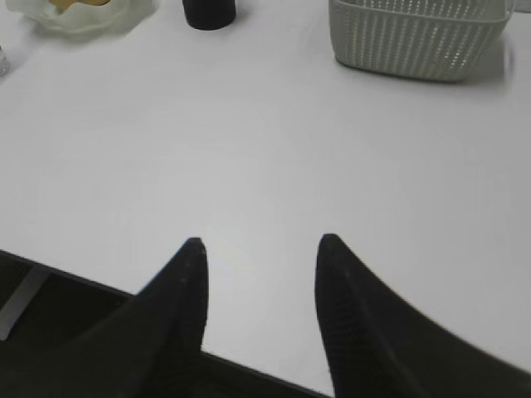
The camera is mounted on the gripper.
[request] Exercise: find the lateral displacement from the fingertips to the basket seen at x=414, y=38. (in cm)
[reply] 17.4 cm right
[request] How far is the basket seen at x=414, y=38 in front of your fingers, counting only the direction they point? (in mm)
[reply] ~374 mm
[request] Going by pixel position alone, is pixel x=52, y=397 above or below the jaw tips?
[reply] below
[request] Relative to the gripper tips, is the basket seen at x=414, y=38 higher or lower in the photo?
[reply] higher
